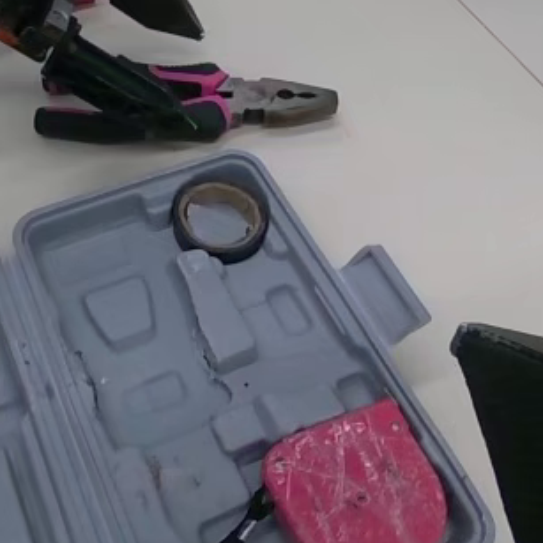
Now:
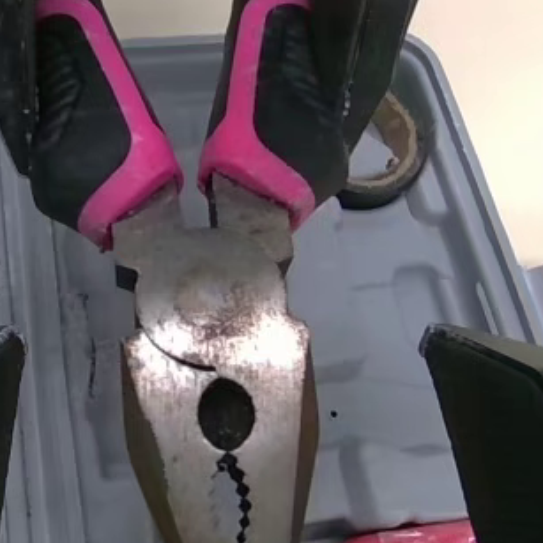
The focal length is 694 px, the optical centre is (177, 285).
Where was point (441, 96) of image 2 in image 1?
[267, 182]
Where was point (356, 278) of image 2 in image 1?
[241, 303]
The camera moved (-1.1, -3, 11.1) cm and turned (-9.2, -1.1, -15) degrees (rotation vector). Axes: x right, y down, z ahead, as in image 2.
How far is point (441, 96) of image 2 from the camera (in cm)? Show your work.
In image 1: (267, 182)
Lens distortion: small
Without the rotation = (267, 182) rotated by (9.2, 1.1, 15) degrees = (323, 95)
Parallax in x = 323 - 441 = -118 px
Pixels from centre = 323 - 177 = 146 px
Depth = (focal length · move right - pixels from centre · move ahead) / parallax = (694 · (-1.1) - 146 · 11.1) / (-118) = (-763.4 - 1620.6) / (-118) = -2384 / (-118) = 20.2 cm
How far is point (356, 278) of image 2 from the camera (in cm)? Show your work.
In image 1: (241, 303)
Lens distortion: small
Without the rotation = (241, 303) rotated by (9.2, 1.1, 15) degrees = (263, 210)
Parallax in x = 263 - 356 = -93 px
Pixels from centre = 263 - 177 = 86 px
Depth = (focal length · move right - pixels from centre · move ahead) / parallax = (694 · (-1.1) - 86 · 11.1) / (-93) = (-763.4 - 954.6) / (-93) = -1718 / (-93) = 18.5 cm
